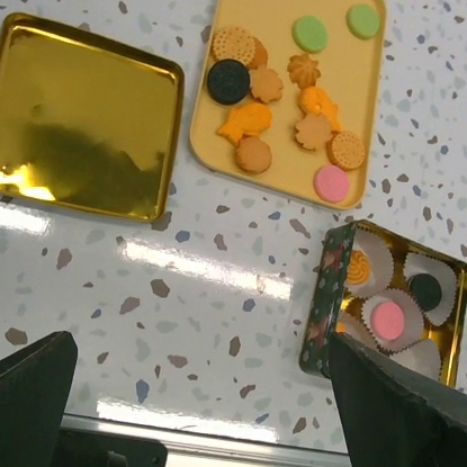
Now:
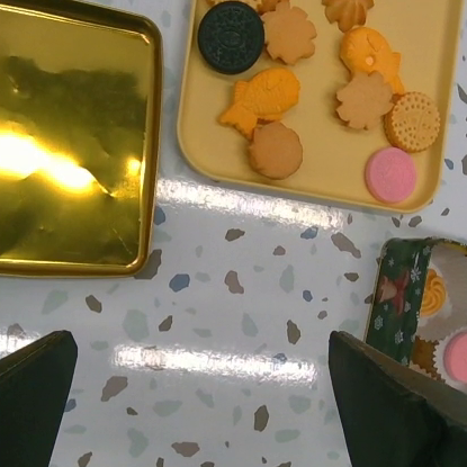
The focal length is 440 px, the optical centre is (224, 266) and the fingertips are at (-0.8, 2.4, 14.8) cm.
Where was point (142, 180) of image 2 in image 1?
[164, 163]
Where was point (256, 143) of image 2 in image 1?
[241, 147]
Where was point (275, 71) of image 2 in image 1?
[255, 105]
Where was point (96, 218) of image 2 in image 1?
[130, 184]
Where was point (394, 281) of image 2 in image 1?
[333, 252]
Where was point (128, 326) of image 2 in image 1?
[144, 262]
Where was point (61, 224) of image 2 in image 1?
[106, 184]
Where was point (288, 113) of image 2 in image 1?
[263, 132]
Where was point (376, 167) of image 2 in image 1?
[321, 177]
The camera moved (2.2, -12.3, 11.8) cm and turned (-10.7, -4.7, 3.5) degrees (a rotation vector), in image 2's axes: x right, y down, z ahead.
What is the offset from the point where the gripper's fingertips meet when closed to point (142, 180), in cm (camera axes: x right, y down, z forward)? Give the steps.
Match in image 1: (164, 163)
Lens distortion: small
Corrected for the turn = (164, 163) rotated by (10.7, 4.7, -3.5) degrees = (189, 76)
Disparity in y = 76 - 180 = -104 px
Pixels from centre = 76 - 266 = -190 px
Depth = (focal length × move down - pixels from centre × move ahead) / disparity = (440 × (-12.3) - (-190) × 11.8) / (-104) = (-5412 - (-2242)) / (-104) = -3170 / (-104) = 30.5 cm
Right of the camera = (x - centre x) × depth / focal length = (142 - 224) × 30.5 / 440 = -5.7 cm
Down from the camera = (y - centre y) × depth / focal length = (180 - 266) × 30.5 / 440 = -6.0 cm
From the fingertips = (right, down, depth) - fingertips = (-5.7, -6.0, 30.5) - (-0.8, 2.4, 14.8) = (-4.9, -8.4, 15.7) cm
Between the fingers? no
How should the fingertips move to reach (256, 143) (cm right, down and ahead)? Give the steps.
Match in image 1: (241, 147)
Lens distortion: small
Corrected for the turn = (241, 147) rotated by (10.7, 4.7, -3.5) degrees = (269, 50)
Disparity in y = 50 - 143 = -93 px
Pixels from centre = 50 - 266 = -216 px
Depth = (focal length × move down - pixels from centre × move ahead) / disparity = (440 × (-12.3) - (-216) × 11.8) / (-93) = (-5412 - (-2548.8)) / (-93) = -2863.2 / (-93) = 30.8 cm
Right of the camera = (x - centre x) × depth / focal length = (256 - 224) × 30.8 / 440 = 2.2 cm
Down from the camera = (y - centre y) × depth / focal length = (143 - 266) × 30.8 / 440 = -8.6 cm
From the fingertips = (right, down, depth) - fingertips = (2.2, -8.6, 30.8) - (-0.8, 2.4, 14.8) = (3.0, -11.0, 16.0) cm
Between the fingers? no
